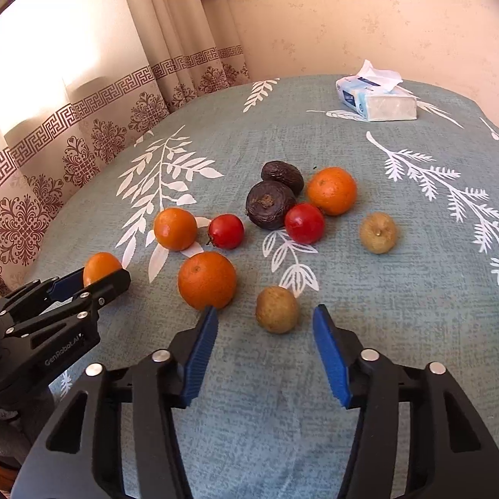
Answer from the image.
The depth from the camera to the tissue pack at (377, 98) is 25 centimetres.
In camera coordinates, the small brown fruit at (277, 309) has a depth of 12 centimetres.
